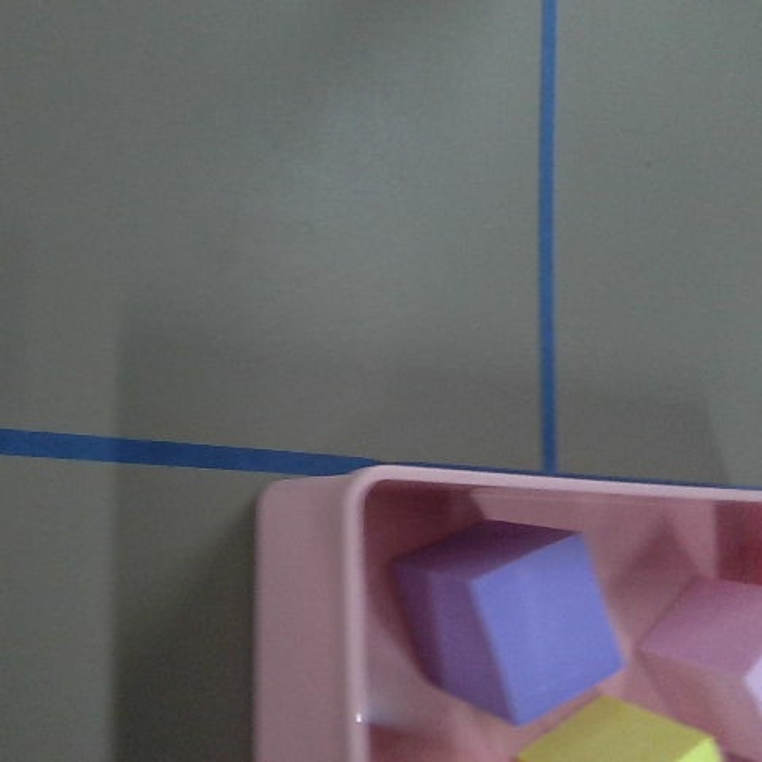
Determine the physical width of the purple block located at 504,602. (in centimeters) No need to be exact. It measures about 8 centimeters.
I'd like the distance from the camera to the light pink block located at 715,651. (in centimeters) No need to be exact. That's 36 centimeters.
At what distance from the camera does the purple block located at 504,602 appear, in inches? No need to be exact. It's 11 inches away.
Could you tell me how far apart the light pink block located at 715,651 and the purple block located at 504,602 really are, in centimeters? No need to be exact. About 15 centimeters, straight-line.
